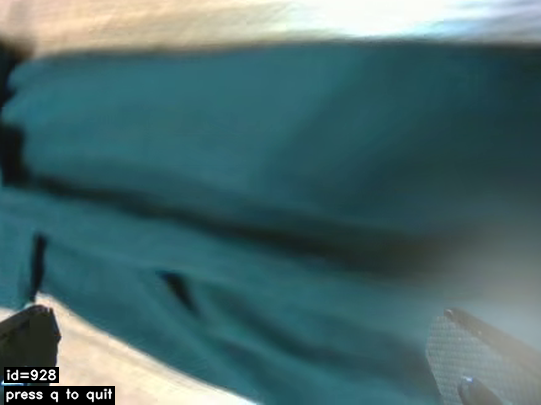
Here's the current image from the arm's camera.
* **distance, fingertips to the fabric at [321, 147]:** 0.100 m
